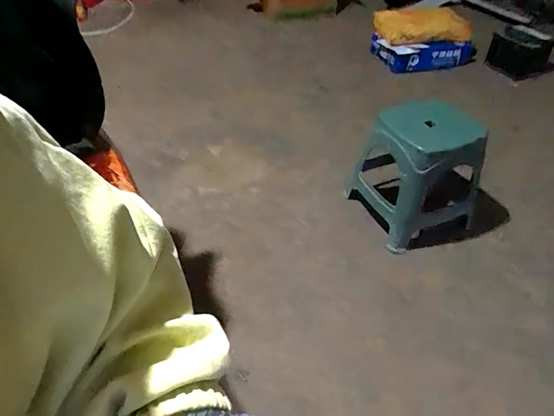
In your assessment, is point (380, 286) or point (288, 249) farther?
point (288, 249)

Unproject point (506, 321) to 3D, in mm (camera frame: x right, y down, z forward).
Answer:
(596, 295, 1007)

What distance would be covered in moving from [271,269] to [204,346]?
2.773 feet

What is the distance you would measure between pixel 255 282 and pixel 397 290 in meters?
0.394

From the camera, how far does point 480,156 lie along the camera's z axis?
1012mm

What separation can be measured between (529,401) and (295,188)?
975mm

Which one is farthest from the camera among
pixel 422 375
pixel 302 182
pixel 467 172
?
pixel 302 182

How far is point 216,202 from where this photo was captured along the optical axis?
129.8 centimetres

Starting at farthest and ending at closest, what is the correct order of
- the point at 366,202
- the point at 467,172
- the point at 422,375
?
the point at 366,202 → the point at 467,172 → the point at 422,375

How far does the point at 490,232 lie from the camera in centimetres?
115.0

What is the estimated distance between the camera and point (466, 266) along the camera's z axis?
1114mm

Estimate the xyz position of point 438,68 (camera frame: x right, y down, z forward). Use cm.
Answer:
(78.7, -68.2, 189.4)

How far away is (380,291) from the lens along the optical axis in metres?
1.052

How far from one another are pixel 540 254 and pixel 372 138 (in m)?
0.591

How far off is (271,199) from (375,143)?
1.329 feet

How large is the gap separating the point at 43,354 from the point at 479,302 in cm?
108.2

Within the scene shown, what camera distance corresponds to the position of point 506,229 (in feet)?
3.817

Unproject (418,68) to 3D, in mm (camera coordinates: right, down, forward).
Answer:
(722, -709, 1977)

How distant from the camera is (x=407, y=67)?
1.934 m

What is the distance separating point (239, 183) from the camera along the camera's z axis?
4.762ft

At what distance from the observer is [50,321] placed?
0.235 m

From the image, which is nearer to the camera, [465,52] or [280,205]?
[280,205]

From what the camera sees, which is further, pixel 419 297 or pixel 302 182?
pixel 302 182
